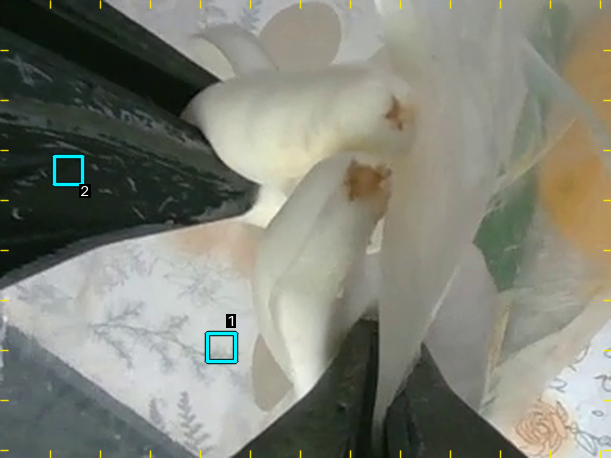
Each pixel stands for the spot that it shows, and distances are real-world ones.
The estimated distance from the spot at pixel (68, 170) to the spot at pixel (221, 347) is 0.286 m.
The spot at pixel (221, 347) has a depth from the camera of 0.407 m.
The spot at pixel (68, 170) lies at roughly 0.129 m from the camera.
